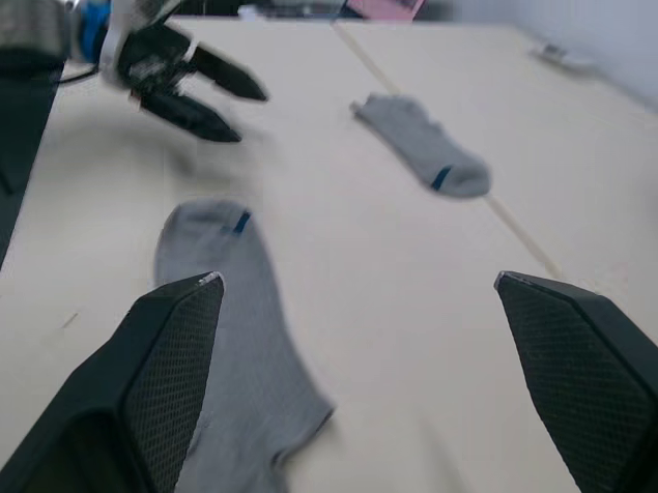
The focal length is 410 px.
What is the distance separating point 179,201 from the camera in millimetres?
333

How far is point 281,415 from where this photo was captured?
0.714 ft

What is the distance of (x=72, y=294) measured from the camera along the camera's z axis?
0.856 feet

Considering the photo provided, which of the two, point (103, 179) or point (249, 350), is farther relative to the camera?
point (103, 179)

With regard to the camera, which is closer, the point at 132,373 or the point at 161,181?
the point at 132,373

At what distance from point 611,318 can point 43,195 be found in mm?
375

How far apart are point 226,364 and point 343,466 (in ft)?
0.28

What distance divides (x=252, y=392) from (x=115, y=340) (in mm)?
172

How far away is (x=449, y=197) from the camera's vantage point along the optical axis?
401 mm

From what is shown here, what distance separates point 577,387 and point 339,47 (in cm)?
65.7

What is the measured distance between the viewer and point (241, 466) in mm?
198

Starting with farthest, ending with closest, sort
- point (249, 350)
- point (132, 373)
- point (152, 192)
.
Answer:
point (152, 192) > point (249, 350) > point (132, 373)

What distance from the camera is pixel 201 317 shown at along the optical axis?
0.09m

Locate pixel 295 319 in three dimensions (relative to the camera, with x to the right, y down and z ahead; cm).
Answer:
(-2.2, 4.8, 27.0)

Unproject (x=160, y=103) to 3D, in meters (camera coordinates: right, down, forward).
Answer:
(-0.141, -0.120, 0.339)

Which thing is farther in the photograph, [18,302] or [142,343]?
[18,302]

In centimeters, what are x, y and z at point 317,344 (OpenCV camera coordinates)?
(-0.7, 6.2, 25.9)

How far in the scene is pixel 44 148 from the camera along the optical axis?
0.36 meters

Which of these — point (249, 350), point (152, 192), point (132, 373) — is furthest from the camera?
point (152, 192)

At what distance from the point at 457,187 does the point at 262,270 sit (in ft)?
0.73

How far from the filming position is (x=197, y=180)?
0.35m

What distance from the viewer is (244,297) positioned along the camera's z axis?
0.27 meters

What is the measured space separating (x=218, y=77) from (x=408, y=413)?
0.34m
